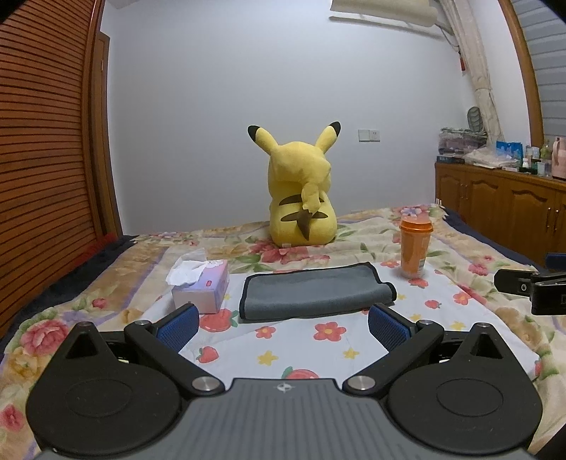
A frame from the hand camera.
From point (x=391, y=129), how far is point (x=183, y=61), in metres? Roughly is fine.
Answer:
1.63 m
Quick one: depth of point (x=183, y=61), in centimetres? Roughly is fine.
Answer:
146 cm
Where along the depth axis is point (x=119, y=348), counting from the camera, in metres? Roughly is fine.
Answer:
0.08 m
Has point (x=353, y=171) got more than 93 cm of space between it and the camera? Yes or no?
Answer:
yes
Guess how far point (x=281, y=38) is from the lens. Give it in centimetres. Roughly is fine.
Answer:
146 cm
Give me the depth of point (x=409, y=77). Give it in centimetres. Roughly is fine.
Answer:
159 cm
